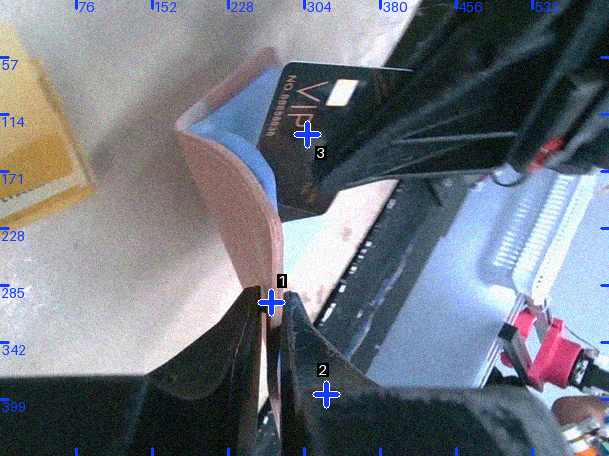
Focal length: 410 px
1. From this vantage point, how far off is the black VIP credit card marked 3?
0.156 meters
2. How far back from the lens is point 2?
0.033 meters
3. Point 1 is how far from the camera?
0.117 meters
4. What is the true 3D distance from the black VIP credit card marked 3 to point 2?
0.133 meters
